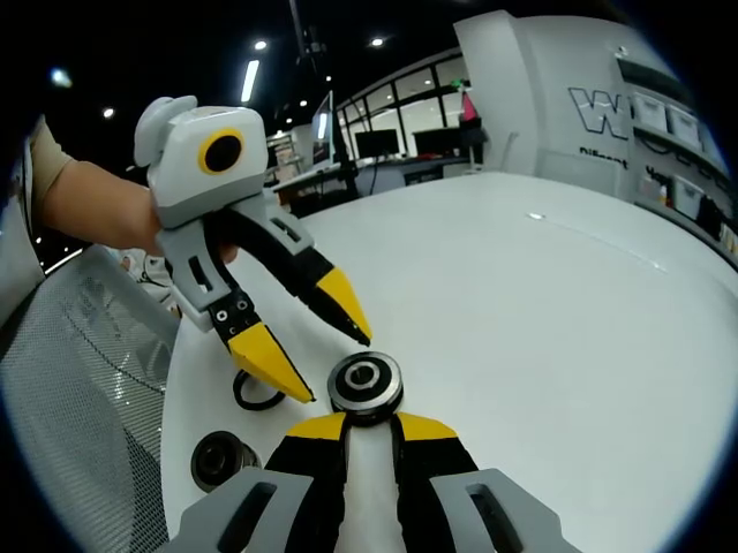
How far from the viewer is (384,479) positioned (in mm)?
93

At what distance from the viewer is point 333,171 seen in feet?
2.07

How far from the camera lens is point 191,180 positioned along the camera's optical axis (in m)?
0.09

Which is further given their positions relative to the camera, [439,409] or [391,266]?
[391,266]

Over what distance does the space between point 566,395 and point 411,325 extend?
127mm

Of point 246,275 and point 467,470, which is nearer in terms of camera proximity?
point 467,470

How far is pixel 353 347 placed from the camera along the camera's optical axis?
0.581ft

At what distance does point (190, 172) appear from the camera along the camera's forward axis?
0.09 m

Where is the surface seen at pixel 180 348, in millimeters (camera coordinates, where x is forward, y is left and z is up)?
(211, 219, -64)

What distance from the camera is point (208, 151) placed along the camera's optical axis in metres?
0.09

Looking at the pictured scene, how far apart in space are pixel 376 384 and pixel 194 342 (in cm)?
22.1

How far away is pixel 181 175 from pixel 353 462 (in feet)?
0.55

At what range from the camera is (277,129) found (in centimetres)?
370.4

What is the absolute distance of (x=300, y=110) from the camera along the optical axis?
11.446 feet

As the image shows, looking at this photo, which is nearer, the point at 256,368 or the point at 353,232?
the point at 256,368

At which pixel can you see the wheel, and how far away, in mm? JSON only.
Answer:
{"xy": [366, 384], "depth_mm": 122}

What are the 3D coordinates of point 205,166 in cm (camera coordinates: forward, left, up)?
(9.1, 8.5, 6.5)

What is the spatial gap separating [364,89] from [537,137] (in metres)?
3.16
